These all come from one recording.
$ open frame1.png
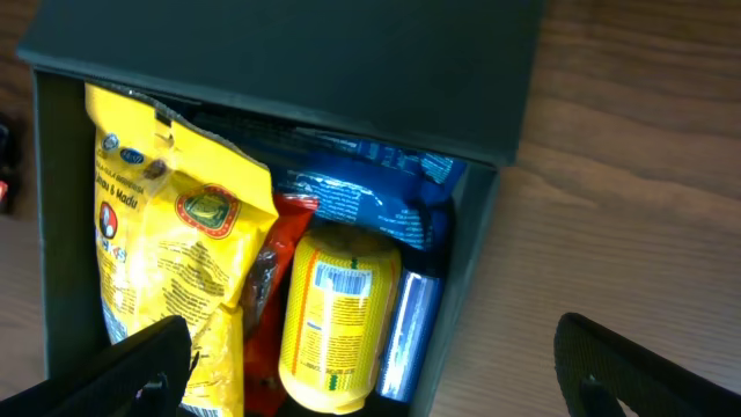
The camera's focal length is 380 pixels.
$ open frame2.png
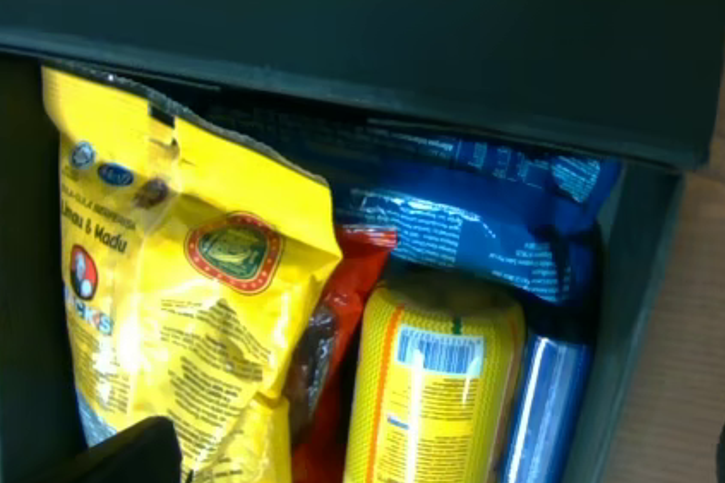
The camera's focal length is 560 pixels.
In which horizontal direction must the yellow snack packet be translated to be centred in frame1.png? right
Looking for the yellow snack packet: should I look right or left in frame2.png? left
